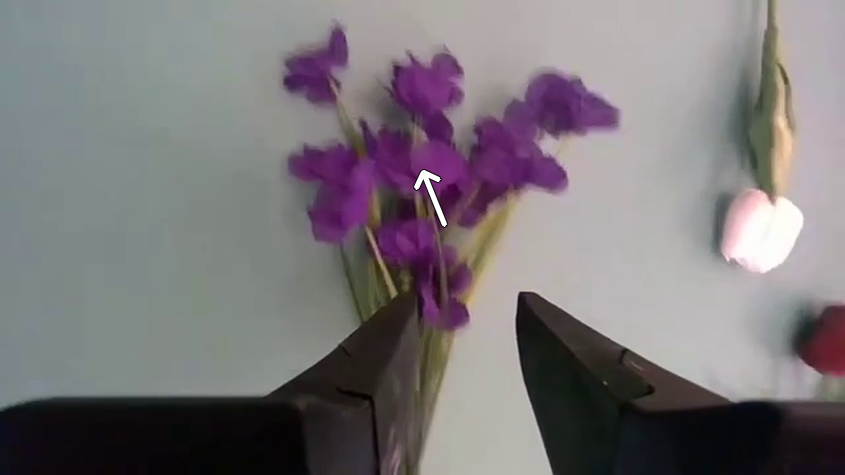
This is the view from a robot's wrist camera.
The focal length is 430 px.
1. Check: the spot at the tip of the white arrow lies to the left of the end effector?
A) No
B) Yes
B) Yes
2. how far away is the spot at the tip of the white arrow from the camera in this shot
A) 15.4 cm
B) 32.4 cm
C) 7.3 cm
A) 15.4 cm
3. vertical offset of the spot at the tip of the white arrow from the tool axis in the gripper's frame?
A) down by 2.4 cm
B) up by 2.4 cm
B) up by 2.4 cm
